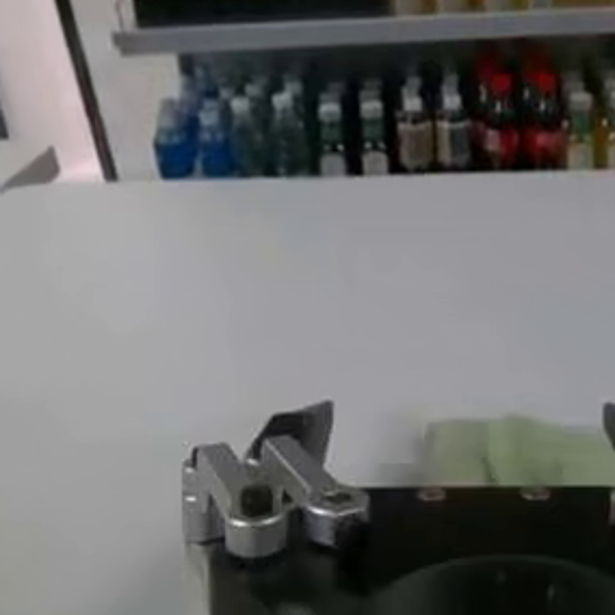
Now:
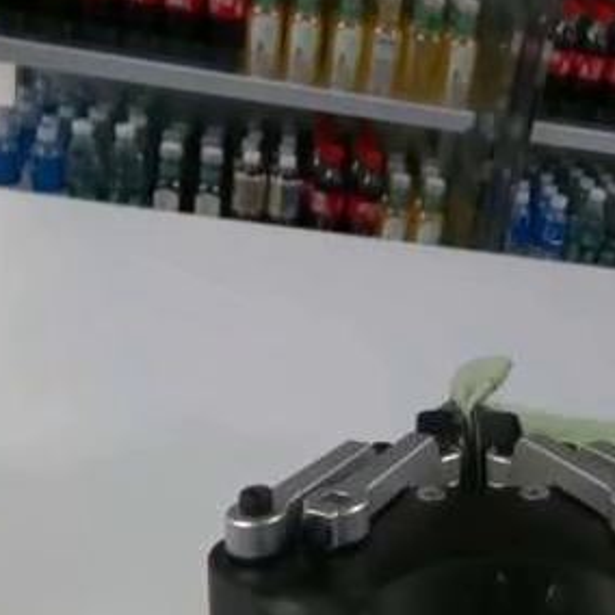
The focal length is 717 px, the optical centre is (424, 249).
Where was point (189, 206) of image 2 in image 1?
[357, 168]
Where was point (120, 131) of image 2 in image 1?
[277, 101]
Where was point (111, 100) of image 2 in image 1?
[265, 73]
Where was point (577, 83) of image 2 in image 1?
out of view
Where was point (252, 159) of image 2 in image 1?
[413, 106]
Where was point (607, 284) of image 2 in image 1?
out of view
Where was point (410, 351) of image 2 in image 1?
out of view
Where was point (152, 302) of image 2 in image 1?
[272, 302]
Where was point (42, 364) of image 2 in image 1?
[128, 411]
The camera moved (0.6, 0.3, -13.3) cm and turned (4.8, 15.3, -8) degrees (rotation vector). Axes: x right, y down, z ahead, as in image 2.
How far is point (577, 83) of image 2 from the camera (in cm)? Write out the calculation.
Same point in image 1: out of view, so can't triangulate
Depth by eye ~ 138.8 cm
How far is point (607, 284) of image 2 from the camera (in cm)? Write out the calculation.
Same point in image 1: out of view, so can't triangulate
Depth by eye ~ 58.2 cm
